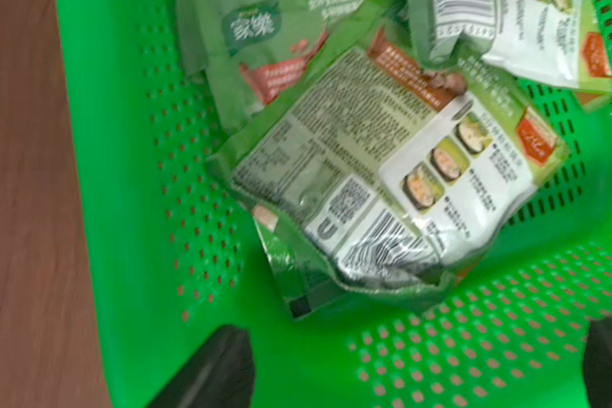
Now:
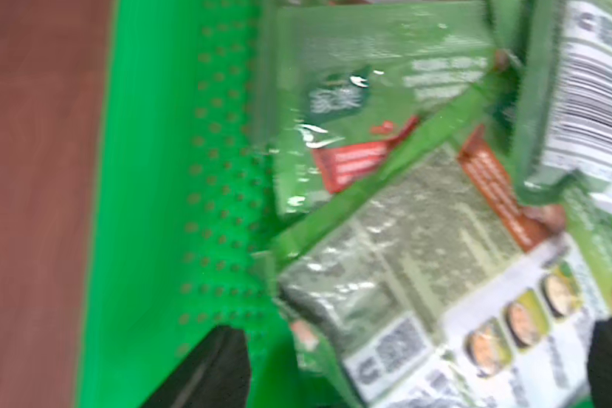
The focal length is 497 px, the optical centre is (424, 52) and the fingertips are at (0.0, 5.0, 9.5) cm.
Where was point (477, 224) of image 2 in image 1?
[394, 97]
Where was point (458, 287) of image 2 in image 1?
[388, 145]
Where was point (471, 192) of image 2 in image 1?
[383, 76]
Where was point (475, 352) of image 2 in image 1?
[412, 191]
